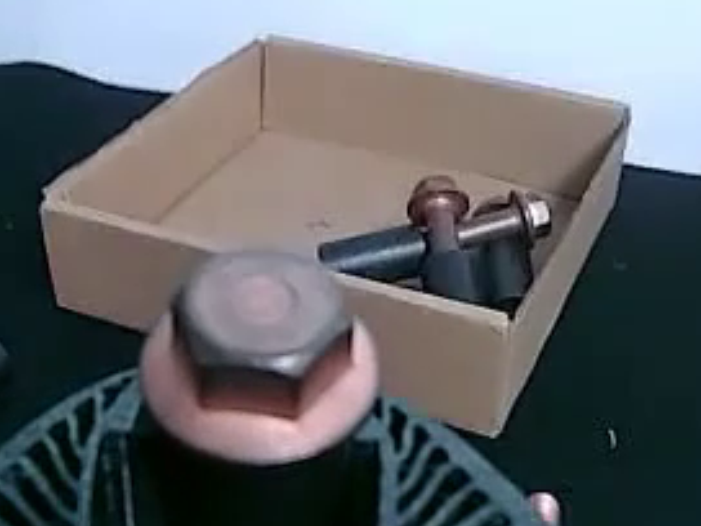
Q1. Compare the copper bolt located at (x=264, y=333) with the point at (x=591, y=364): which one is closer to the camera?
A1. copper bolt located at (x=264, y=333)

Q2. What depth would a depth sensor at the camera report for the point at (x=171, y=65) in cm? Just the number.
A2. 53.0

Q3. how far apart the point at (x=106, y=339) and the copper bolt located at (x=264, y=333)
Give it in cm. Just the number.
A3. 27.8

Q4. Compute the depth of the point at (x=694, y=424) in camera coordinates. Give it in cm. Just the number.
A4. 34.7

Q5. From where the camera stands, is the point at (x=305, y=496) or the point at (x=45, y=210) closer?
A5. point at (x=305, y=496)

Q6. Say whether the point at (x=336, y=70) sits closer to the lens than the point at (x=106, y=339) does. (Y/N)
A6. N

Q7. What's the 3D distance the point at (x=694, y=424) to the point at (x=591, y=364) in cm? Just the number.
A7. 3.6

